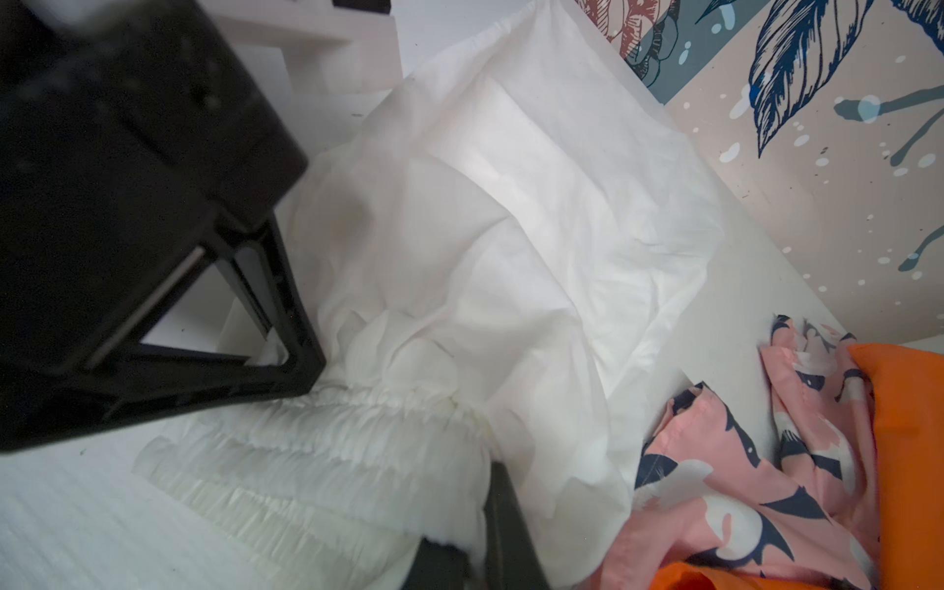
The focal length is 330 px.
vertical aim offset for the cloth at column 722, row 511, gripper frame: Down 130 mm
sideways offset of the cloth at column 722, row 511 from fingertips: Right 163 mm
